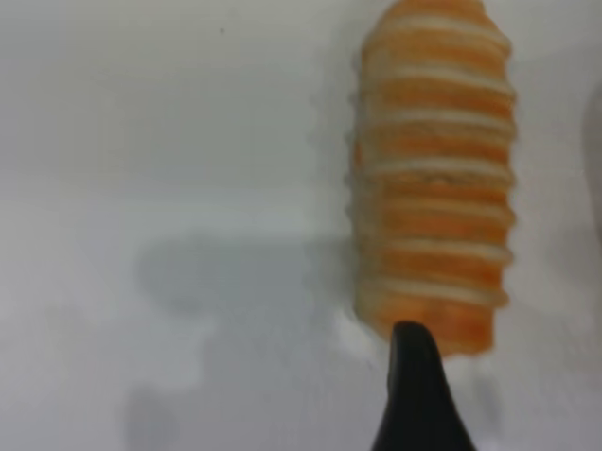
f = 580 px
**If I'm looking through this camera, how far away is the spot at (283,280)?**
Approximately 21.8 cm.

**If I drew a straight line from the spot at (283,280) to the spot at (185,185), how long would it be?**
~5.2 cm

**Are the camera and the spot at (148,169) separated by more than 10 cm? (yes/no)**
Yes.

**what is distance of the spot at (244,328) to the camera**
Approximately 21.3 cm.

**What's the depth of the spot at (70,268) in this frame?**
The camera is 21.0 cm from the spot at (70,268).

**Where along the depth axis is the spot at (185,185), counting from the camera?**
Its depth is about 22.1 cm.

